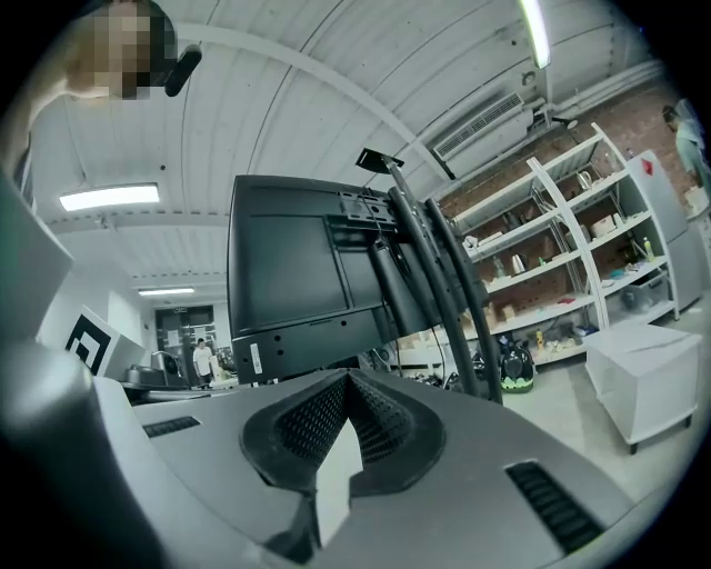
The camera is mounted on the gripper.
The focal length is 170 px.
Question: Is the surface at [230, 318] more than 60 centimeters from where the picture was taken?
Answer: No

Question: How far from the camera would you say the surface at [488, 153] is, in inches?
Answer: 58.2 inches

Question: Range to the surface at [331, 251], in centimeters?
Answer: 49.7 centimeters

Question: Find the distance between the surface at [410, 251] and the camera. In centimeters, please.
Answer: 59.5 centimeters

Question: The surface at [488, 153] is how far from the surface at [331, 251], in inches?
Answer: 103.1 inches

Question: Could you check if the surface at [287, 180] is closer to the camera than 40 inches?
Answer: Yes

